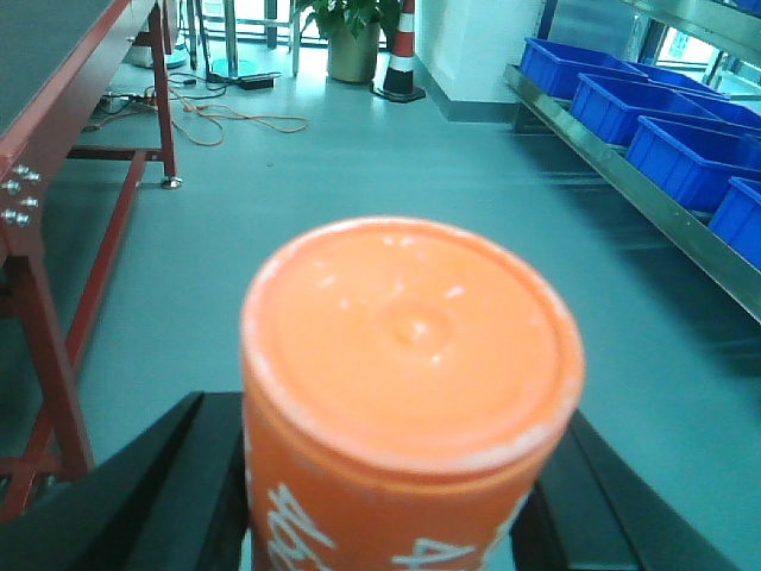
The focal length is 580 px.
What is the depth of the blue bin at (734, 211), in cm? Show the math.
Actual size ≈ 18.9 cm
Endpoints: (734, 177), (734, 249)
Size in the image = 249 - 177 = 72 px
Depth = focal length · actual size / size in the image = 580 · 18.9 / 72 = 152.2 cm
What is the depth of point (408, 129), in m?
2.89
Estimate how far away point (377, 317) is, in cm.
8.6
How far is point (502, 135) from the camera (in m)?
2.96
